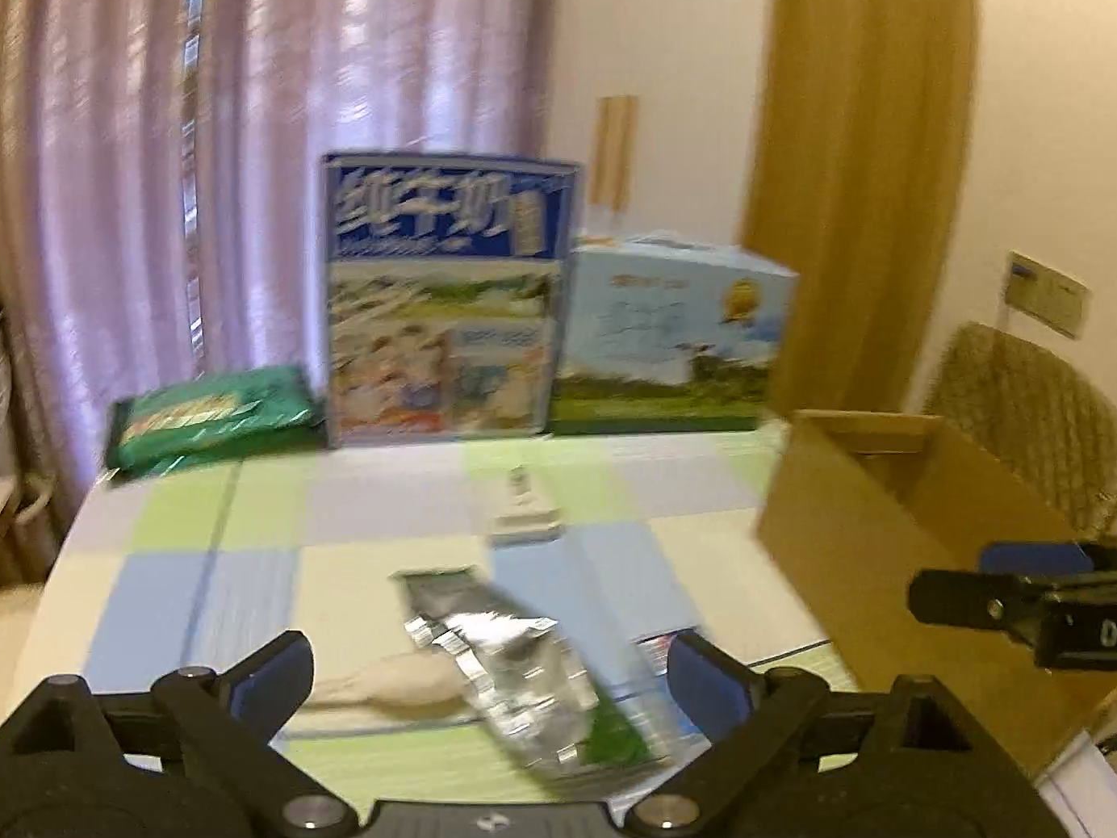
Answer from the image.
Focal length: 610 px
**Range to the carton at pixel 875,499?
A) 354 millimetres B) 651 millimetres**
A

**How far from the camera would you say the foil packet at pixel 529,685 is?
A) 139 millimetres B) 496 millimetres C) 213 millimetres D) 325 millimetres**
D

**width check, the foil packet at pixel 529,685 vs 50 millimetres: is it wider
A) Yes B) No**
A

**So how far is the carton at pixel 875,499 from the green packet at pixel 256,412?
A) 349 millimetres B) 159 millimetres C) 236 millimetres D) 517 millimetres**
D

